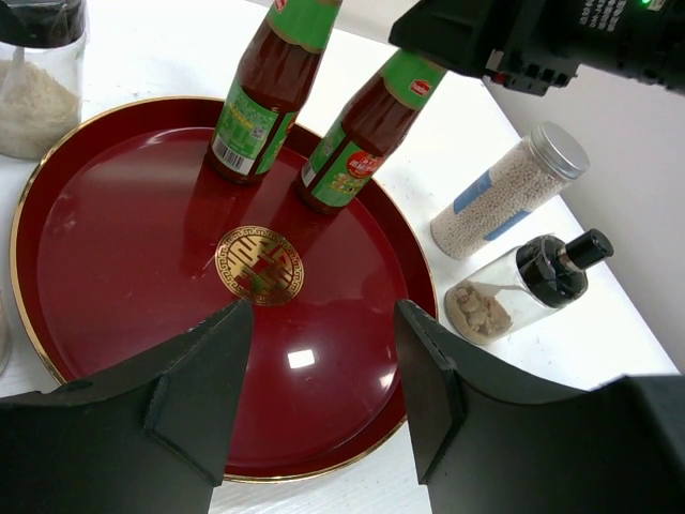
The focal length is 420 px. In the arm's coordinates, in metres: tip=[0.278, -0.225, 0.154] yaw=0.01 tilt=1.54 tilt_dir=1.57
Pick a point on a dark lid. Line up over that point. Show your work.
Dark lid: pixel (32, 24)
Going straight down, the gripper lands at: (213, 416)
Offset right in the picture ~ -0.147 m
Offset up in the picture ~ 0.141 m
Picture right, in the arm's axes = (cos(yaw), sin(yaw)) = (cos(0.01), sin(0.01)) = (1.000, 0.010)
Picture up, in the arm's axes = (-sin(yaw), cos(yaw)) = (-0.010, 1.000)
Move = offset right * picture right + offset up * picture up = -0.147 * (1.000, 0.010) + 0.141 * (-0.010, 1.000) = (-0.148, 0.140) m
Goal = tip + move = (0.278, -0.225) + (-0.148, 0.140) = (0.130, -0.085) m
Distance to move = sqrt((-0.148)**2 + 0.140**2) = 0.204 m
Already lined up (within 0.02 m)? 0.204 >= 0.02, so no
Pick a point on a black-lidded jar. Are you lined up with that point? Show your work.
Black-lidded jar: pixel (538, 277)
Going straight down, the gripper lands at: (213, 416)
Offset right in the picture ~ 0.209 m
Offset up in the picture ~ 0.111 m
Picture right, in the arm's axes = (cos(yaw), sin(yaw)) = (cos(0.01), sin(0.01)) = (1.000, 0.010)
Picture up, in the arm's axes = (-sin(yaw), cos(yaw)) = (-0.010, 1.000)
Move = offset right * picture right + offset up * picture up = 0.209 * (1.000, 0.010) + 0.111 * (-0.010, 1.000) = (0.208, 0.113) m
Goal = tip + move = (0.278, -0.225) + (0.208, 0.113) = (0.486, -0.112) m
Distance to move = sqrt(0.208**2 + 0.113**2) = 0.237 m
Lined up (within 0.02 m)? 0.237 >= 0.02, so no
